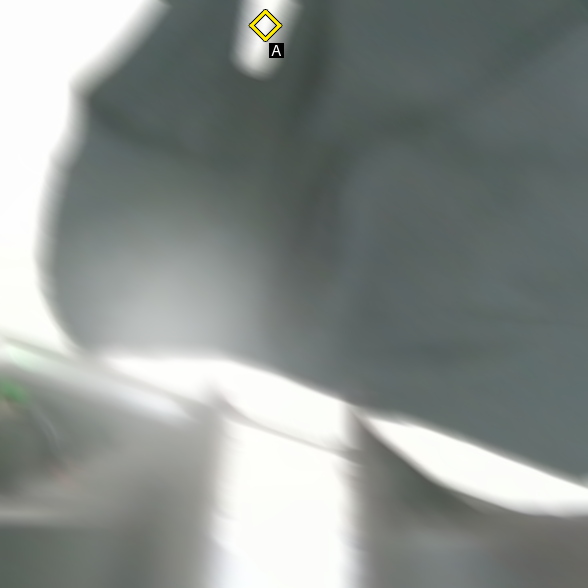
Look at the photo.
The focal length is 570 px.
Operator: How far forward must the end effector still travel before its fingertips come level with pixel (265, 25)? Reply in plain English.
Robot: Still 12.4 cm.
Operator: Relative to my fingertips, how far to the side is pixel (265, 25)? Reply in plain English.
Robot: 1.0 cm to the left, more or less.
